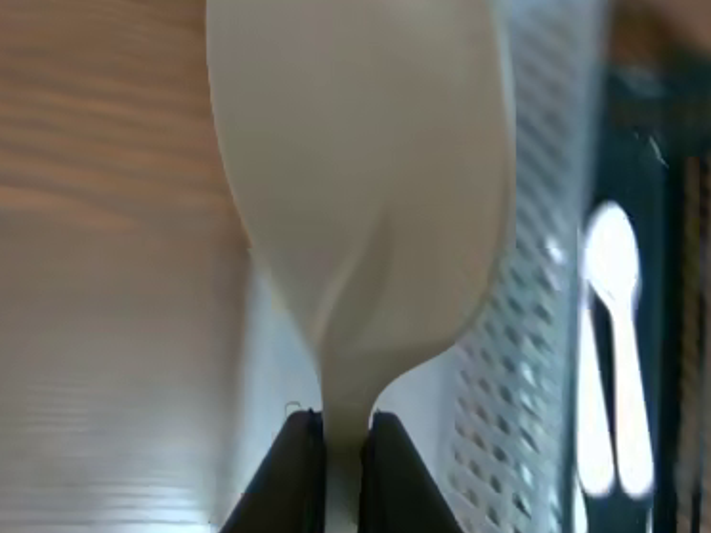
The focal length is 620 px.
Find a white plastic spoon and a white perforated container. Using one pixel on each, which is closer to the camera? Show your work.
White plastic spoon: pixel (610, 256), depth ≈ 34.6 cm
White perforated container: pixel (478, 404), depth ≈ 30.4 cm
Depths: 30.4 < 34.6
Answer: white perforated container
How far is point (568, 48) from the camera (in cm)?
26.4
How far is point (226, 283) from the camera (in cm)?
30.8
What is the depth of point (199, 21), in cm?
30.5
